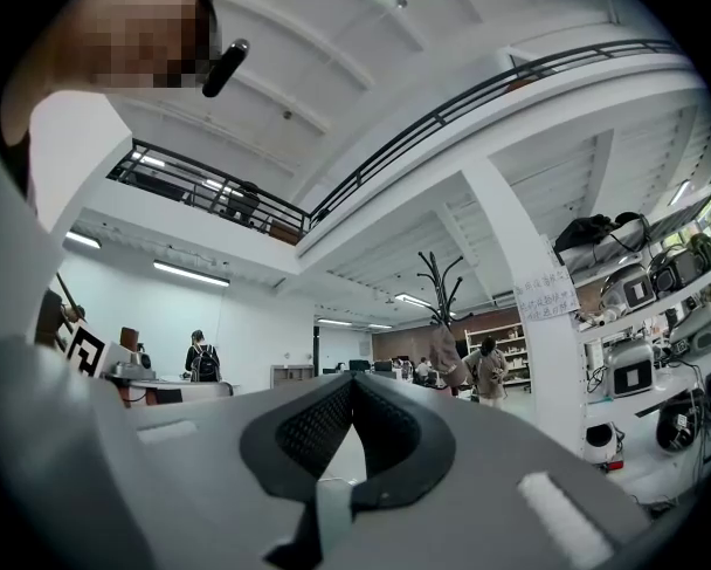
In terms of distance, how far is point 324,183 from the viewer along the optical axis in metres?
3.66

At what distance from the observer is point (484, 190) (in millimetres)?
873

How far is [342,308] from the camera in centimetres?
468.0

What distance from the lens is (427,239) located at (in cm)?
213.7

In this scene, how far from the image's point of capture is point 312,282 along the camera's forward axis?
329.1cm

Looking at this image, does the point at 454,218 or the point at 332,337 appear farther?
the point at 332,337

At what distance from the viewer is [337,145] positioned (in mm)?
2987

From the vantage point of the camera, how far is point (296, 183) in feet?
12.81

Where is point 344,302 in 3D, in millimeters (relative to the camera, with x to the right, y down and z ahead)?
(-274, 434, 4338)

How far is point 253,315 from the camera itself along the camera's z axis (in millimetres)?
2968

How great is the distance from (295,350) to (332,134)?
14.899 ft

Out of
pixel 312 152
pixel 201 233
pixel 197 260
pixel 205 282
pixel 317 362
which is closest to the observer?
pixel 201 233

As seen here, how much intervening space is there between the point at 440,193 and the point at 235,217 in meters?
2.81

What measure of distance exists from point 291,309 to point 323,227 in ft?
6.90

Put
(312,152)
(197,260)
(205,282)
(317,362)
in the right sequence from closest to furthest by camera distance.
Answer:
(197,260), (205,282), (312,152), (317,362)

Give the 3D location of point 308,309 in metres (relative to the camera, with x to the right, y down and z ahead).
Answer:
(-1.035, 0.536, 3.764)

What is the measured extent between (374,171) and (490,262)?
93.16 inches

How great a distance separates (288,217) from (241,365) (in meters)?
2.70

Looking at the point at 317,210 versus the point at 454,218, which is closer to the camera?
the point at 454,218

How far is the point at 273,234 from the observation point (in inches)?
100.78

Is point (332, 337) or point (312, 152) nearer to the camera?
point (312, 152)

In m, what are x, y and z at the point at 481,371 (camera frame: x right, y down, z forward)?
(1.617, 1.105, 1.855)

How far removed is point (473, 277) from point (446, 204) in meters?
2.00
